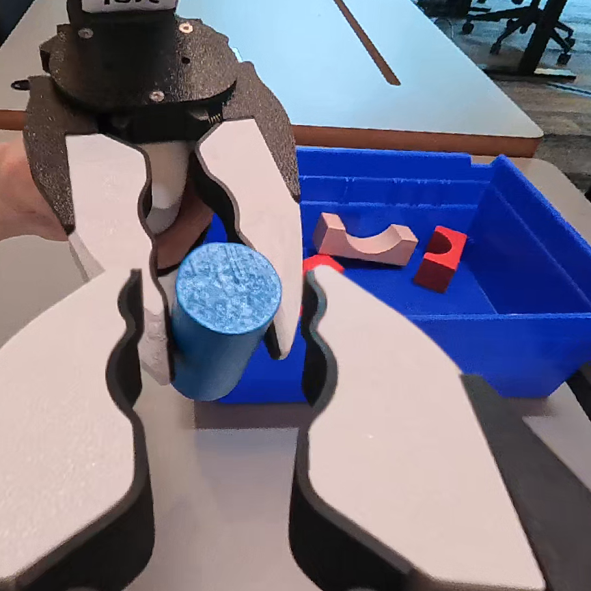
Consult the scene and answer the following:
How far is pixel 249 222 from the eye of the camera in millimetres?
186

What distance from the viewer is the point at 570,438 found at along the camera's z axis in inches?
17.29

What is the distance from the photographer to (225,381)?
17.7cm

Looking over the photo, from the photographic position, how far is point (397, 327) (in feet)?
0.35

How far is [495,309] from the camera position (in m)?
0.53

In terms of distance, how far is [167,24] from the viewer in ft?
0.72

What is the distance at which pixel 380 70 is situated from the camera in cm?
90.4

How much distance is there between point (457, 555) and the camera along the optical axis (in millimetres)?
68

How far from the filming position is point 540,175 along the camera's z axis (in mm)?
759
